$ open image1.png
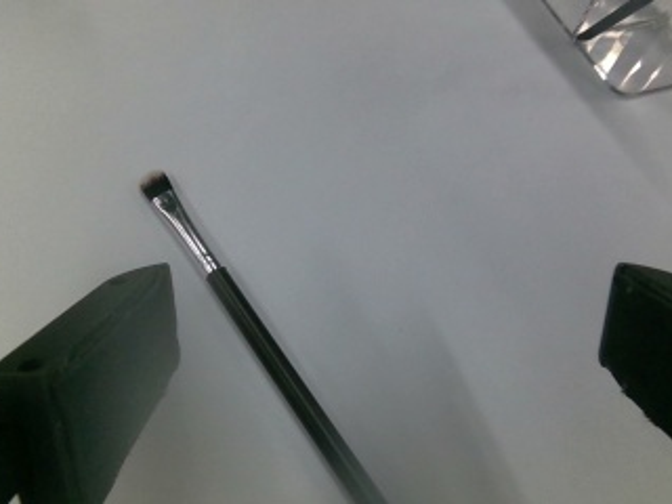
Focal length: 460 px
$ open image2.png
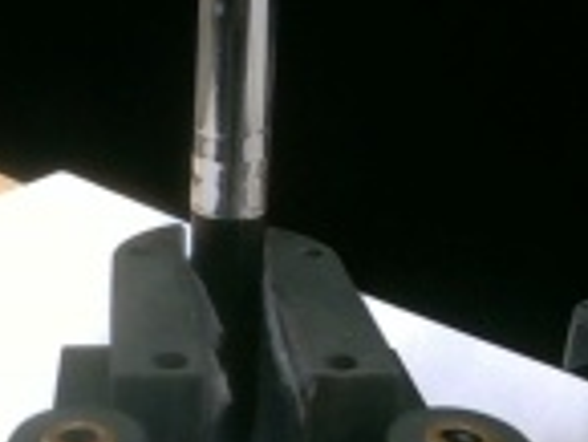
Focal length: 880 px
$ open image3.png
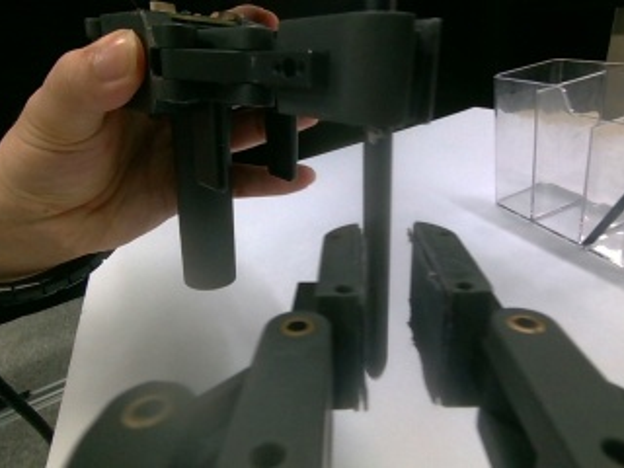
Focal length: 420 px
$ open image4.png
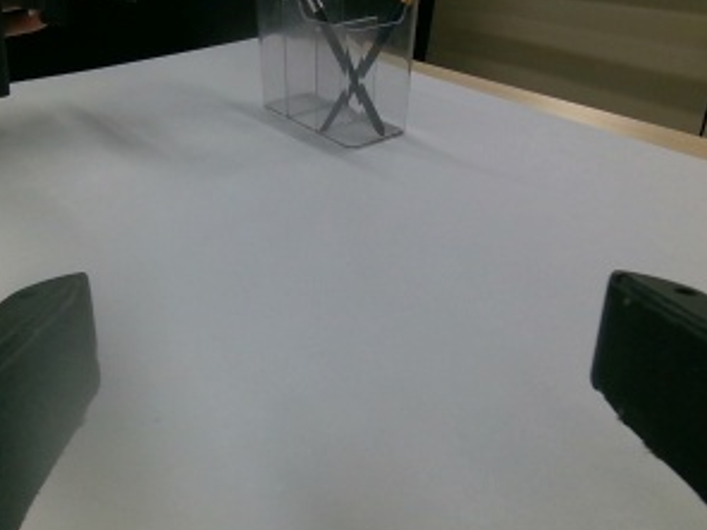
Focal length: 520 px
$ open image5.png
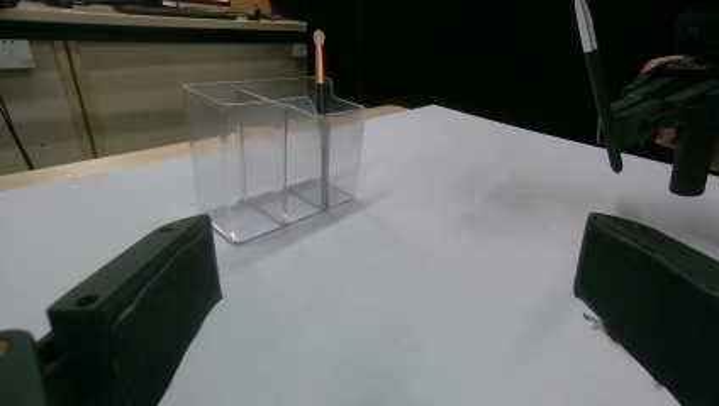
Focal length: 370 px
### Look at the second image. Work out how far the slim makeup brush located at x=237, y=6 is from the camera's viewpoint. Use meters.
0.093 metres, roughly.

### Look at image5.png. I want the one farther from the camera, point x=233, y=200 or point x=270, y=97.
Point x=270, y=97, it's more distant.

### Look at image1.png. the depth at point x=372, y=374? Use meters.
Estimated at 0.152 metres.

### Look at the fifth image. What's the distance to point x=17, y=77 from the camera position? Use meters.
About 1.047 metres.

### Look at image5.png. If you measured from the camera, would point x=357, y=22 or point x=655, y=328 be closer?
point x=655, y=328

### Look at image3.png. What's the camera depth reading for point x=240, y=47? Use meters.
About 0.113 metres.

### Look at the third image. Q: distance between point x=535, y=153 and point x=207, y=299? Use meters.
Somewhere around 0.241 metres.

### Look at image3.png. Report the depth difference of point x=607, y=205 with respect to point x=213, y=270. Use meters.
Roughly 0.040 metres.

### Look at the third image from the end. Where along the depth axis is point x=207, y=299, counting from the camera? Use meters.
0.297 metres.

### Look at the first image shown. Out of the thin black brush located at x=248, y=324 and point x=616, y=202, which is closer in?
The thin black brush located at x=248, y=324 is nearer.

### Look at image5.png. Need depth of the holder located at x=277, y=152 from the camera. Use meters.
I'd say 0.250 metres.

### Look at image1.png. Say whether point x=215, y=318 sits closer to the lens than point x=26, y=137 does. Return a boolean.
true

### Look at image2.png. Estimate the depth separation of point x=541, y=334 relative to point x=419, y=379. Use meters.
That's about 0.734 metres.

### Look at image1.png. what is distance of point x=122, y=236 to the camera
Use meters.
Depth: 0.173 metres.

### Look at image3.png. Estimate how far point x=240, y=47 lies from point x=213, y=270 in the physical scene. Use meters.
The distance is about 0.106 metres.

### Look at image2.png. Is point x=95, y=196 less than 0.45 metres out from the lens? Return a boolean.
false

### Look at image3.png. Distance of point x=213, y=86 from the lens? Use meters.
About 0.123 metres.

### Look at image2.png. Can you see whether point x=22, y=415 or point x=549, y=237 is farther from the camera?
It's point x=549, y=237.

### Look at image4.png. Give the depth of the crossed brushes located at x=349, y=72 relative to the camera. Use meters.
I'd estimate 0.370 metres.

